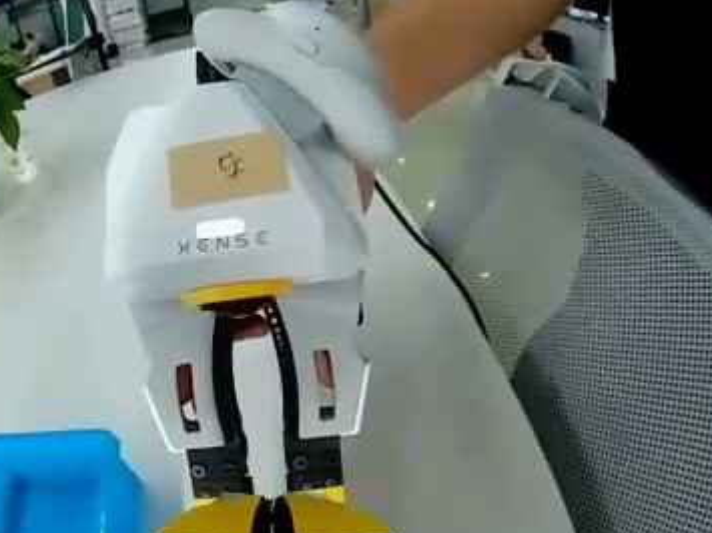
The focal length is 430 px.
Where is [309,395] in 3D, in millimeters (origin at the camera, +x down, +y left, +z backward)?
(47, 16, -150)

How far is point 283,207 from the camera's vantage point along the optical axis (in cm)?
8.6

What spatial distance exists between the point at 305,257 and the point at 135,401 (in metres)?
0.240

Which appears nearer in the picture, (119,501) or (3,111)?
(119,501)

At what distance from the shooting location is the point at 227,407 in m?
0.147

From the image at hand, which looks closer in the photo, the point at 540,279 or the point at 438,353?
the point at 438,353

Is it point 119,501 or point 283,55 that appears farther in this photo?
point 119,501

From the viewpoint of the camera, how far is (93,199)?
1.614ft

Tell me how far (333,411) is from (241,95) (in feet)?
0.373

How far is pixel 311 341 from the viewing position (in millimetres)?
151

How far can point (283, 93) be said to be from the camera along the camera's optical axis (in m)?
0.093

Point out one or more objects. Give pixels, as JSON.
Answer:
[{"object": "white mesh chair", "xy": [682, 425]}]

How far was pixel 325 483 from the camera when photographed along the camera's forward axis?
0.148m

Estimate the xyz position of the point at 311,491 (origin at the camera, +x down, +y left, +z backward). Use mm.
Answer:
(87, 14, -147)

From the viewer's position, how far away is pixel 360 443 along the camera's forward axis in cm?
24.3

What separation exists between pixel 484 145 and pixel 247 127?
0.312 m

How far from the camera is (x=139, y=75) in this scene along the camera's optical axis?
1.162 metres

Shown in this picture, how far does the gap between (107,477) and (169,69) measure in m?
1.314
